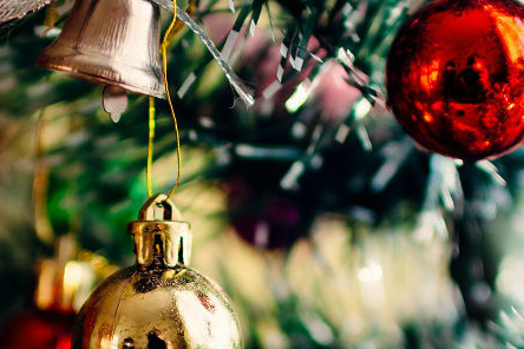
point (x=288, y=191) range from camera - 0.249 meters
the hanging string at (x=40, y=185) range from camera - 0.239 meters
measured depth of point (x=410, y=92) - 0.168 meters
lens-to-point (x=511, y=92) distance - 0.162 meters
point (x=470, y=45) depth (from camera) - 0.163 meters
